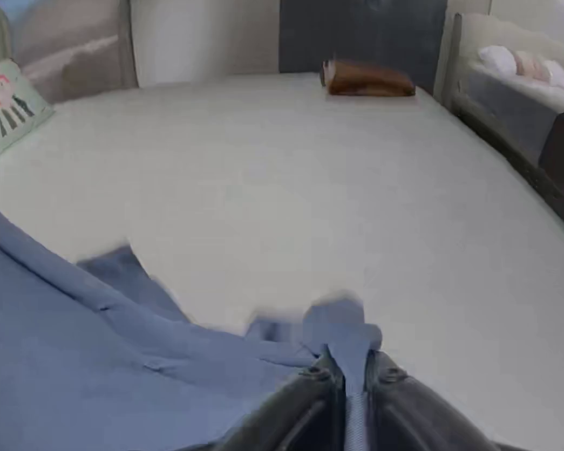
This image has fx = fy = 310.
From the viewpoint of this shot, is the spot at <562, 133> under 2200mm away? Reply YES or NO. YES
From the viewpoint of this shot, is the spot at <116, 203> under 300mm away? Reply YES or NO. NO
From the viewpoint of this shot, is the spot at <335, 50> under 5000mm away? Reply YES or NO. YES
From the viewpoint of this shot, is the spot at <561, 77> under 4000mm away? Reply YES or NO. YES
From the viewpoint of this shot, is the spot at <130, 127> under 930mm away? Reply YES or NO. YES
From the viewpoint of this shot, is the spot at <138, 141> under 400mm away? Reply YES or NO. NO
